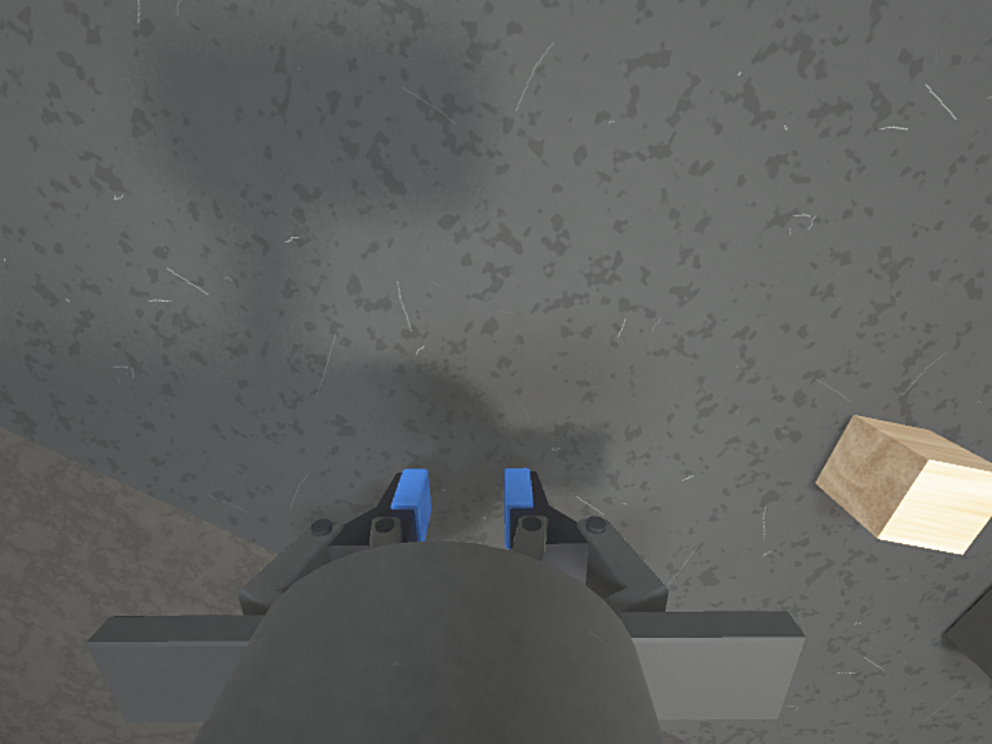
> To line the hand up with the cube located at x=910, y=484, how far left or right, and how far up or down (meters)? Use signs: + is right and down.
+0.126, -0.005
> How far do the fingertips need to slide left or right to match up with point x=284, y=360 (meters)? Count right as positive.
-0.060
> How far away from the viewer does the cube located at x=910, y=484 sit (meters)?
0.124
> fingers to point x=105, y=203 how far
In meters, please.
0.132
> In a straight line, how far is point x=19, y=139 from the fingertips (meters)?
0.156
> In the gripper frame, how far must I translate up or down so I'm aligned with point x=284, y=360 (meters)? Use signs: + is down.
-0.032
> What's the approach distance from the fingertips to point x=284, y=360 (meters)?
0.025
